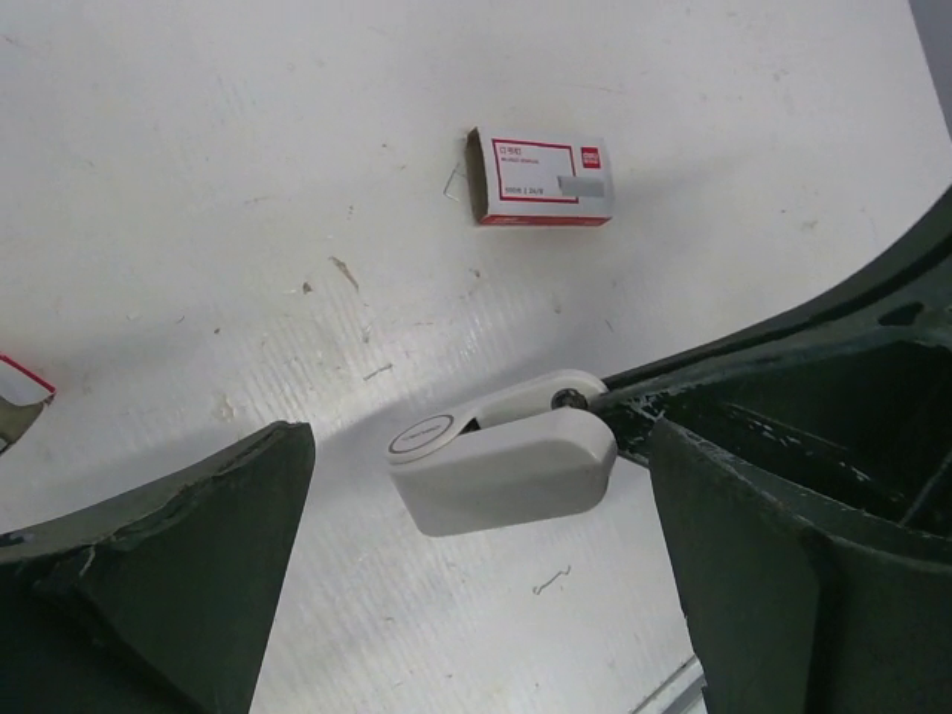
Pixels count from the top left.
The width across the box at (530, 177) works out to 4.0 cm.
